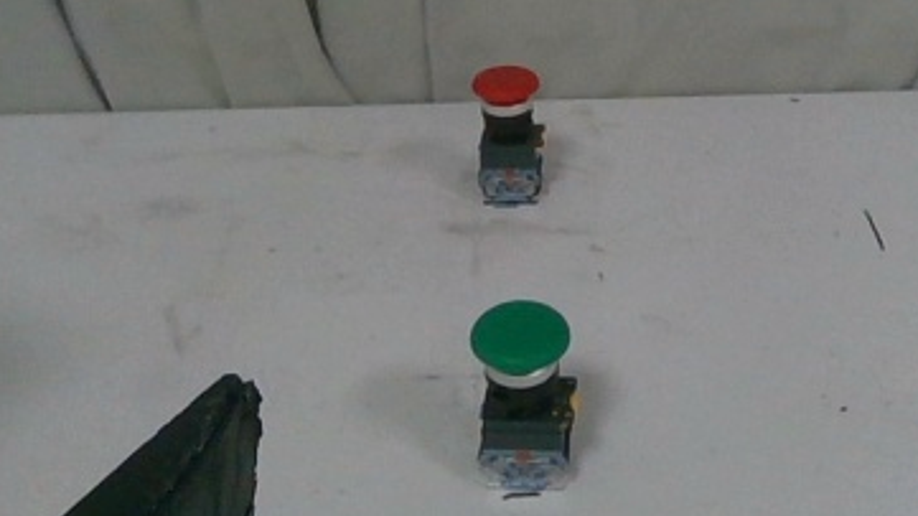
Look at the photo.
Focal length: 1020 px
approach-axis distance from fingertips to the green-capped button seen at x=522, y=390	21 cm.
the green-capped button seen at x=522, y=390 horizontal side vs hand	Left.
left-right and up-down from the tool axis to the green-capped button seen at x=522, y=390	2 cm left, then 20 cm down.
